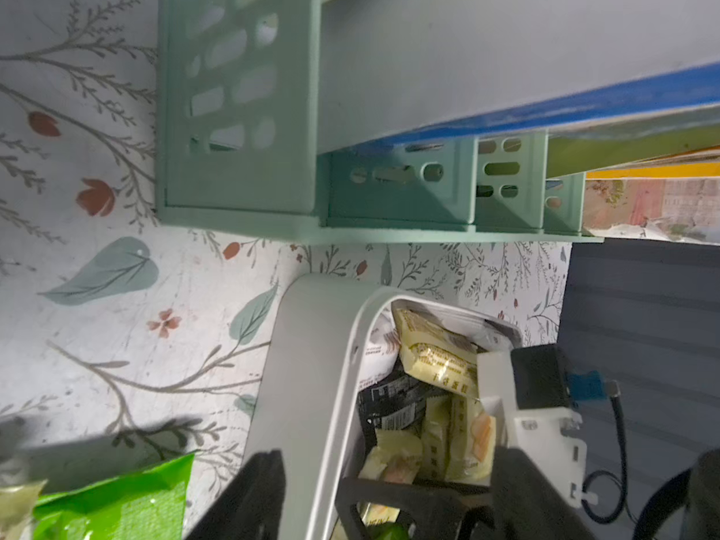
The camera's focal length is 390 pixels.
The lateral offset of the green cookie packet near (108, 529) from the gripper fingertips is 9.2 cm to the left.
The along-axis distance from the fingertips to the green cookie packet near (108, 529) works out to 1.4 cm.
On the wrist cam picture, the green cookie packet near (108, 529) is away from where the fingers aim, vertically, by 5.0 cm down.
